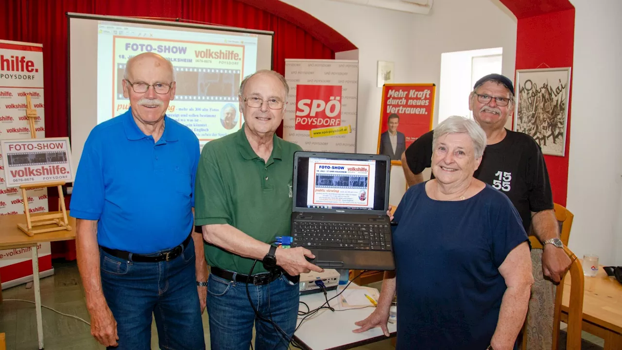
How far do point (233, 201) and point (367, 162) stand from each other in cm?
56

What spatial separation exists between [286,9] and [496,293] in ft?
15.8

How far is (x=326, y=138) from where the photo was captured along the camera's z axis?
5781 mm

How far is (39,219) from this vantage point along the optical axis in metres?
3.35

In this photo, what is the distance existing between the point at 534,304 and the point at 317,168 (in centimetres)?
136

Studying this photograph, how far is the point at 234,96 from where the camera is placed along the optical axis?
482 centimetres

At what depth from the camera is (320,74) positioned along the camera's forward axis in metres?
5.68

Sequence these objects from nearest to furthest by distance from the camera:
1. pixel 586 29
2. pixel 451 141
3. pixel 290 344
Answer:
1. pixel 451 141
2. pixel 290 344
3. pixel 586 29

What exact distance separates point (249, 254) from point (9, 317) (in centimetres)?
327

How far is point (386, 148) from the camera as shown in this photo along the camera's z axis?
19.3 ft

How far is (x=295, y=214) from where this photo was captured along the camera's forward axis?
1673 millimetres

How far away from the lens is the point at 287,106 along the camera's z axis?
5727 mm

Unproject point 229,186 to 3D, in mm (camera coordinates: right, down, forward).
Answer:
(-285, 40, 1568)

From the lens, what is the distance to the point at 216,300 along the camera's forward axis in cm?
160

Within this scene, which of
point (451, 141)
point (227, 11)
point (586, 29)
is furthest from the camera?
point (227, 11)

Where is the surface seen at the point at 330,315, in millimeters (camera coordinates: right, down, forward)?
(92, 676, 2170)

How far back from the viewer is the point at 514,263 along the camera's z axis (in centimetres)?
146

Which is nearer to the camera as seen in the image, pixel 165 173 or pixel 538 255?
pixel 165 173

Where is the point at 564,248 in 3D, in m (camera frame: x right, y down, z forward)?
(1.14, 0.33, 2.02)

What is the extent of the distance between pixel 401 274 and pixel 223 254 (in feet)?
2.10

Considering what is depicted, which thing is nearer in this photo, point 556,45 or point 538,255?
point 538,255

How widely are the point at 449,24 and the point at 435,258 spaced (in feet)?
16.8

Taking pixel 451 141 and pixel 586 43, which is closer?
pixel 451 141
